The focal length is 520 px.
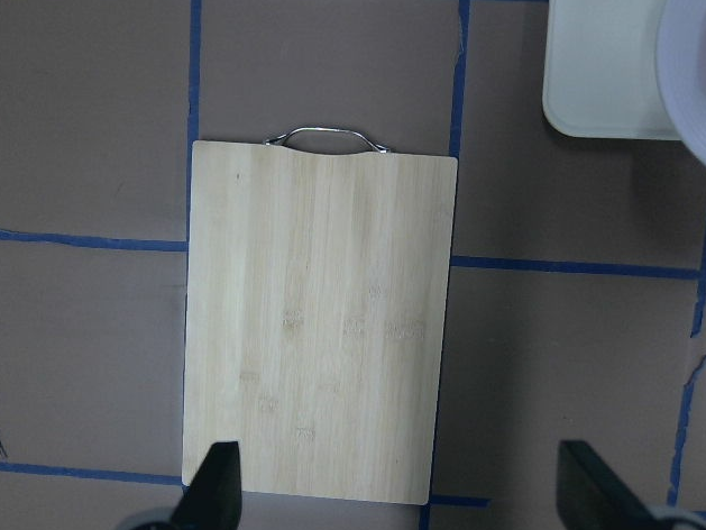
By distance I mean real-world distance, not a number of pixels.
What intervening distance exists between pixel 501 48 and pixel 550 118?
0.252 feet

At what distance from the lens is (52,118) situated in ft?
1.61

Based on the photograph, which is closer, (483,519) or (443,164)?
(443,164)

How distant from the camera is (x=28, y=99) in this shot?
1.608 ft

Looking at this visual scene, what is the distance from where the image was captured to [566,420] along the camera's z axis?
0.50m

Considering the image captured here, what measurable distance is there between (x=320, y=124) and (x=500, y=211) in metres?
0.18

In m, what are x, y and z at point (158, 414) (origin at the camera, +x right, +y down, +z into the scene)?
(-0.193, 0.149, 0.517)

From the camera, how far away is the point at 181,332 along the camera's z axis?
50.7 centimetres

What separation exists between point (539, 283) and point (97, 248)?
42.2cm

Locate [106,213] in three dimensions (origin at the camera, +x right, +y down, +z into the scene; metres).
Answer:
(-0.236, -0.049, 0.498)

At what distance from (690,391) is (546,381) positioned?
0.13 metres

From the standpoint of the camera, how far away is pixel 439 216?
47.8cm

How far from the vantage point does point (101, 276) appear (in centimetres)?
50.5

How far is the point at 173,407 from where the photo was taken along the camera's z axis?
0.52 meters

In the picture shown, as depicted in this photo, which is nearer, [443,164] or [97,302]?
[443,164]

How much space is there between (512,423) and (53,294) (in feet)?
1.52

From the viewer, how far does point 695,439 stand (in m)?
0.49

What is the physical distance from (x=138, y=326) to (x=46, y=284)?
0.324ft

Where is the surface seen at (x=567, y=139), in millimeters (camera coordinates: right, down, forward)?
(194, -114, 472)

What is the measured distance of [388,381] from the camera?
0.49 m
